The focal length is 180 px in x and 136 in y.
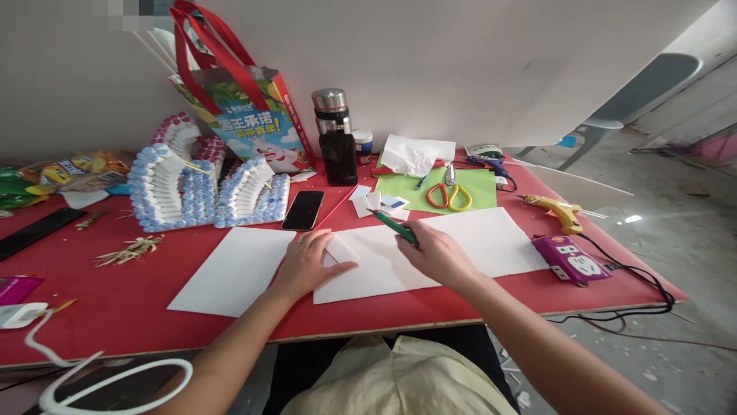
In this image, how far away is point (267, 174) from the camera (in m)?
0.413

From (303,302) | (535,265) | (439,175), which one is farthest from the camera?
(439,175)

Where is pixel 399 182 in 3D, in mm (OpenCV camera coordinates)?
(90, -91, 492)

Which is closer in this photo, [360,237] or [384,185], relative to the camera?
[360,237]

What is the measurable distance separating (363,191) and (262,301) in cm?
34.8

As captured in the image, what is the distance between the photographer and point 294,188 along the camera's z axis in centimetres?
48.5

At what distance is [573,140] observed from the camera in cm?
137.9

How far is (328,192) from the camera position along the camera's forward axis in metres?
0.469

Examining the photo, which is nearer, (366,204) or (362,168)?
(366,204)

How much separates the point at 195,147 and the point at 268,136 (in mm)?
226

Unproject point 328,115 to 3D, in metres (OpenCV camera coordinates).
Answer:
(-0.081, -0.258, 0.375)

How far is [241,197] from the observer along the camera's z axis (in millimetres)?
414

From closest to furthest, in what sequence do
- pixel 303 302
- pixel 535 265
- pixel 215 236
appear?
1. pixel 303 302
2. pixel 535 265
3. pixel 215 236

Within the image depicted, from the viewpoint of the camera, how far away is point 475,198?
0.440m

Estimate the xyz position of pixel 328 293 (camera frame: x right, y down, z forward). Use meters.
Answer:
(-0.063, 0.186, 0.295)

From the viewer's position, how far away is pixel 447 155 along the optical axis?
20.17 inches

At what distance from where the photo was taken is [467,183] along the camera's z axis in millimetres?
471

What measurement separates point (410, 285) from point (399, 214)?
187mm

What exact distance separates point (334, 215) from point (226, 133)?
33.2 centimetres

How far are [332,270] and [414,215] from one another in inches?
9.15

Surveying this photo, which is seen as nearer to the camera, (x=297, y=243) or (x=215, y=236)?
(x=297, y=243)

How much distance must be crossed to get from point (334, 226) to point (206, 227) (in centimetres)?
29.0

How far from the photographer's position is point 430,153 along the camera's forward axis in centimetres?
49.9
